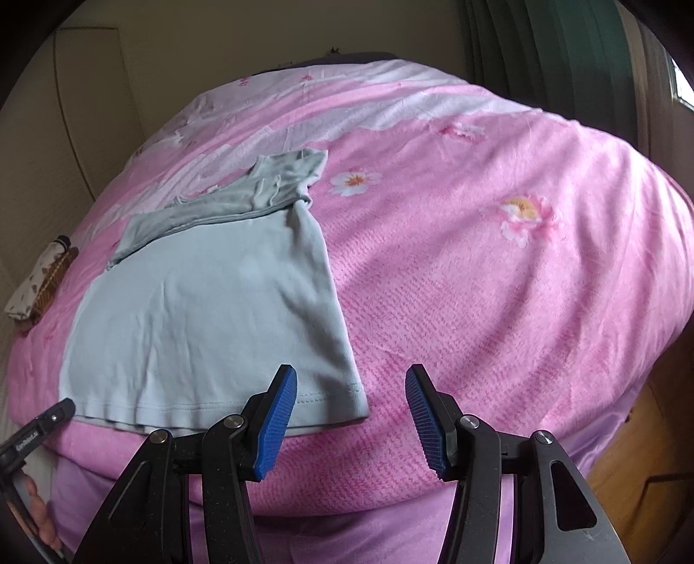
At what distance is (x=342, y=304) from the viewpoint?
0.526 ft

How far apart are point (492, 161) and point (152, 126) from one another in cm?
258.2

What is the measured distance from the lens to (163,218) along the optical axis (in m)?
0.310

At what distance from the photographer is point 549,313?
132 mm

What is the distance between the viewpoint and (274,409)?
85 mm

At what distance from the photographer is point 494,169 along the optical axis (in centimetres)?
23.2

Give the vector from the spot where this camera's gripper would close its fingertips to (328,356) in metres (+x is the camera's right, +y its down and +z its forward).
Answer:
(-0.013, -0.006, 0.009)

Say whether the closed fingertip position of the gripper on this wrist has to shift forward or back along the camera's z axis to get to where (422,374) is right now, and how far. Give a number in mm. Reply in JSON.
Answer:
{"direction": "back", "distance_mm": 26}

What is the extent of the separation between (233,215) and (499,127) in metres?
0.387

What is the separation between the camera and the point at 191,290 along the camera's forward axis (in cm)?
18.7

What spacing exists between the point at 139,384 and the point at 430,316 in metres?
0.223

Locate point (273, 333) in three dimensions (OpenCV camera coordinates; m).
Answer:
(-0.046, 0.021, 0.154)

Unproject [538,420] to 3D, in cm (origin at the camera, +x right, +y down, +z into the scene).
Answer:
(10.1, 6.6, 10.7)

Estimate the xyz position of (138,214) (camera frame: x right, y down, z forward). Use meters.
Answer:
(-0.362, -0.142, 0.331)

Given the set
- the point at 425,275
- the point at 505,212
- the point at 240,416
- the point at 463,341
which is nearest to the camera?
the point at 240,416

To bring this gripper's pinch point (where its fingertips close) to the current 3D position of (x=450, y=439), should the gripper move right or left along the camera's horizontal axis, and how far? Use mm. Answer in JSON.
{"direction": "right", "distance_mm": 29}

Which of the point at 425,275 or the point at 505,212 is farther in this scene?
the point at 505,212

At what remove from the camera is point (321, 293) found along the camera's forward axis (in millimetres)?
160

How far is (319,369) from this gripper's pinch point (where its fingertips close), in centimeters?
1.9

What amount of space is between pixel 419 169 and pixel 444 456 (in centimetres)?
28.0

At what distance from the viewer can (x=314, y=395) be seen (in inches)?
5.17

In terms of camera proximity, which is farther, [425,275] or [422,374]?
[425,275]

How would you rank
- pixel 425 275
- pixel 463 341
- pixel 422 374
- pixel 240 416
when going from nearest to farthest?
1. pixel 240 416
2. pixel 422 374
3. pixel 463 341
4. pixel 425 275

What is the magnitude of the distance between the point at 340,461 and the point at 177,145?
2.956ft

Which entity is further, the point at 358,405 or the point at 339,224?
the point at 339,224

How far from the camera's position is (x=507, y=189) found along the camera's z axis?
0.211 metres

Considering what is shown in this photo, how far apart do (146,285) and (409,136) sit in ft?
1.222
